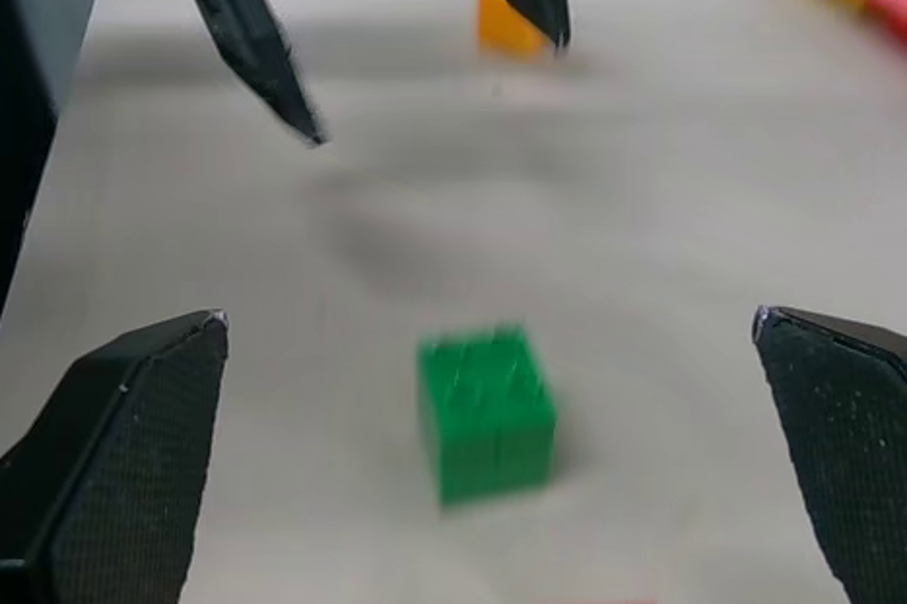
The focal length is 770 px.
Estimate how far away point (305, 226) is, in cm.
28.8
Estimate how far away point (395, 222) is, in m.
0.288
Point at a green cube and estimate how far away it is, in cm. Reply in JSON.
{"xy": [488, 404], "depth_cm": 19.3}
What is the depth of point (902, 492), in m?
0.073
